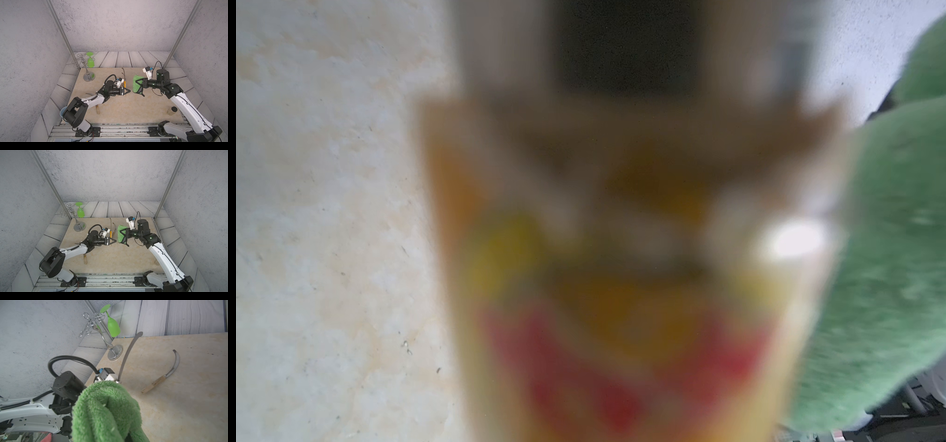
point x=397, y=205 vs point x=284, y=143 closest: point x=284, y=143
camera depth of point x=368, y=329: 0.229 m
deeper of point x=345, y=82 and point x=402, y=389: point x=345, y=82
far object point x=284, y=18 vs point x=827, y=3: point x=827, y=3
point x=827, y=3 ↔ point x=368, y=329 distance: 0.670 m
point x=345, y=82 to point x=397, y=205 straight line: 0.115 m
